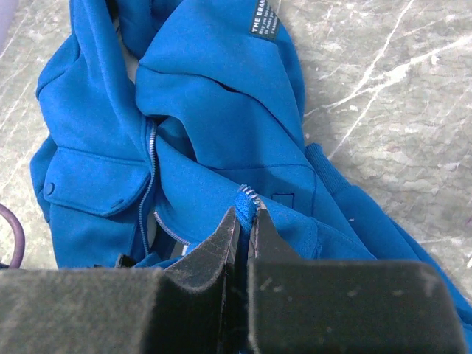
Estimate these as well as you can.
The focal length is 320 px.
Prompt: How much do the fingers need to go left or right to get in line with the zipper teeth at x=172, y=234, in m? Return JSON. Count left as positive.
Response: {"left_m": 0.077}

Prompt: What's the camera depth reading for the zipper teeth at x=172, y=234, in m? Return JSON.
Response: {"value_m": 0.287}

